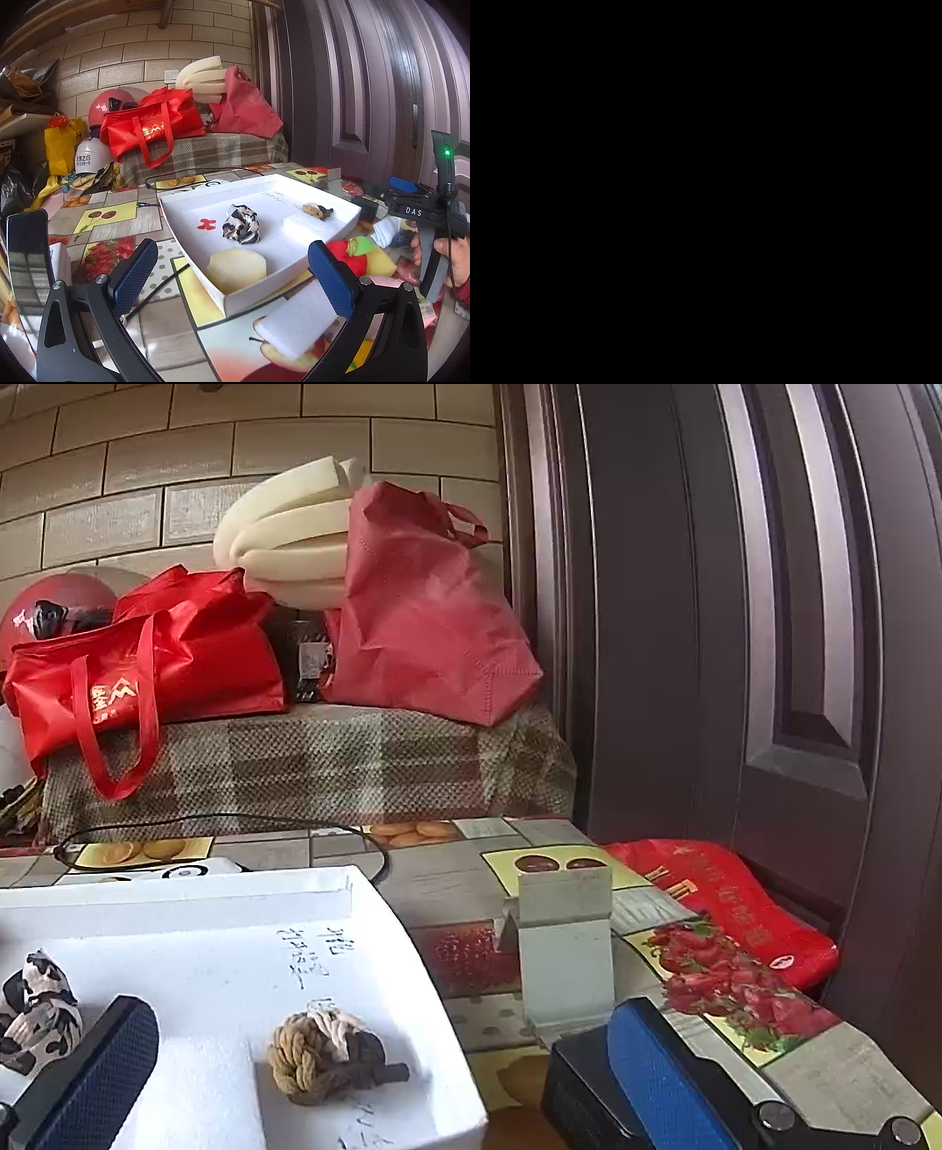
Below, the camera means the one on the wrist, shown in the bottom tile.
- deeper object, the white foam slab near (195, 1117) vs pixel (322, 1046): Pixel (322, 1046).
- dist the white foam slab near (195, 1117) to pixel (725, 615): 30.5 inches.
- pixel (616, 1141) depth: 6.0 inches.
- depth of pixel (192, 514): 33.5 inches.
